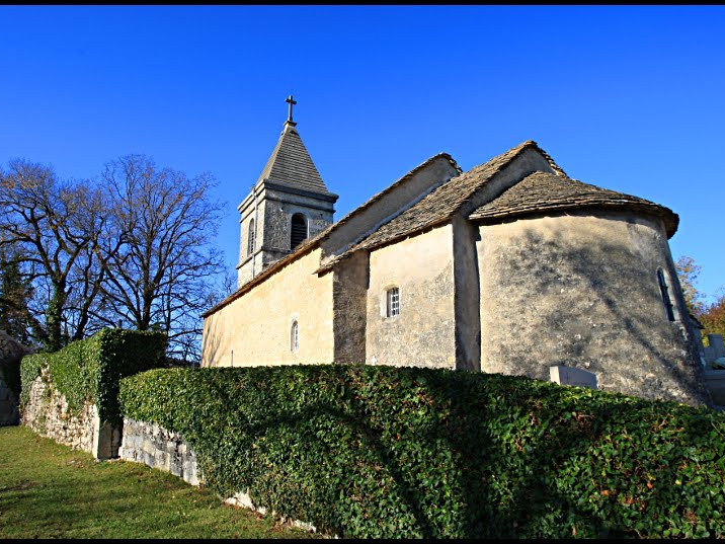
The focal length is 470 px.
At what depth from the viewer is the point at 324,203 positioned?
26211 millimetres

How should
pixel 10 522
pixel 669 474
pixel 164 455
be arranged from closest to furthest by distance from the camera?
pixel 669 474, pixel 10 522, pixel 164 455

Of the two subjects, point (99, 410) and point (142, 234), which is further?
point (142, 234)

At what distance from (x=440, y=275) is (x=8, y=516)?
977 centimetres

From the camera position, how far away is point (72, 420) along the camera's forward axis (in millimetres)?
13526

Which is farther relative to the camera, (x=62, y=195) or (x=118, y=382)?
(x=62, y=195)

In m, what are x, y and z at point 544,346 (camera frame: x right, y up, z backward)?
(4.24, -1.75, -11.05)

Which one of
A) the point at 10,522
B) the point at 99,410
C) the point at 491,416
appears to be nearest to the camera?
the point at 491,416

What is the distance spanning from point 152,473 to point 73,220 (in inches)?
805

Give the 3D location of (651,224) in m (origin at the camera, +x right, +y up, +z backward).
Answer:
(7.34, 1.21, -12.11)

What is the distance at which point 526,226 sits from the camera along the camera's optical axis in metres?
12.1

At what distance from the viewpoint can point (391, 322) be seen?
526 inches

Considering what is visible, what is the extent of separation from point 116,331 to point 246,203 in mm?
15985

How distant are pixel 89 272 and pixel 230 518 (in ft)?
76.4

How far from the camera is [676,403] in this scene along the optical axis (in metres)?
4.64

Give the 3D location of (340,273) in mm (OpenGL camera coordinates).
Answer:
(-662, -27, -14088)

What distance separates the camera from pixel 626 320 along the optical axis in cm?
1097

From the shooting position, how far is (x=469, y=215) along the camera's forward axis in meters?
12.7

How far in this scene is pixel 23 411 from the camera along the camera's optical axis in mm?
19382

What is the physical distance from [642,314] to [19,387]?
956 inches

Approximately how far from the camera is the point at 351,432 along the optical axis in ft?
20.5

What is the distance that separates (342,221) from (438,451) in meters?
10.5

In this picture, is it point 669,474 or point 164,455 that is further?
point 164,455
